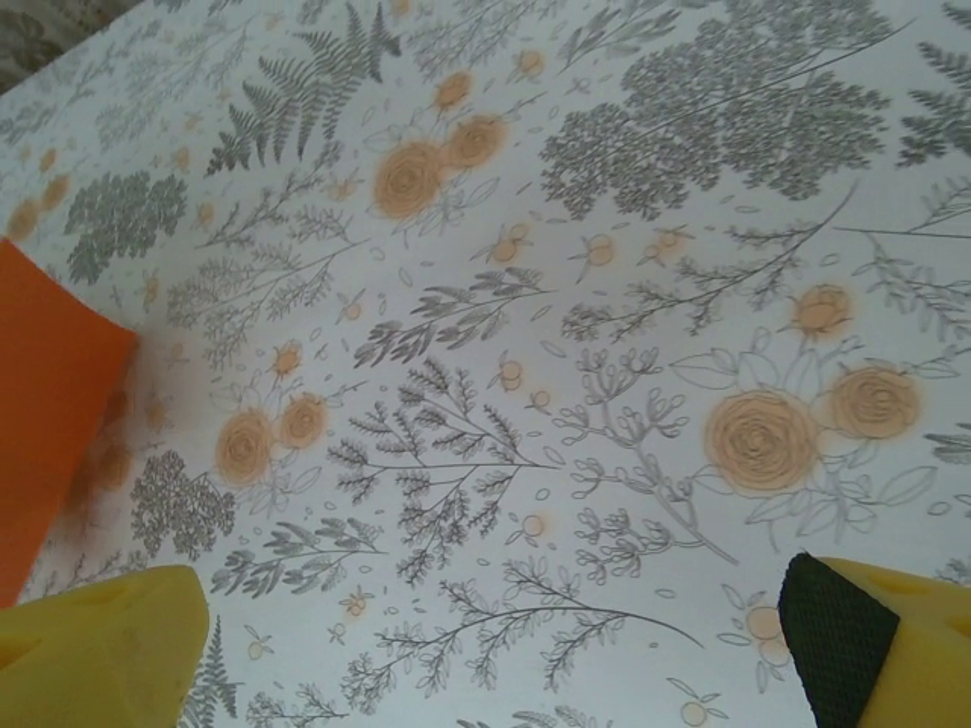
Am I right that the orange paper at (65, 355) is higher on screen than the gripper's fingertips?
Yes.
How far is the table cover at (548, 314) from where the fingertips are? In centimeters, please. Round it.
Approx. 19 centimeters.
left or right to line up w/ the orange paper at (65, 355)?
Left.
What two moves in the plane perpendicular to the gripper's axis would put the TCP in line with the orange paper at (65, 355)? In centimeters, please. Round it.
24 centimeters left, 7 centimeters down.
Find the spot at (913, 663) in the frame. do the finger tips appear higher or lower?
Higher.
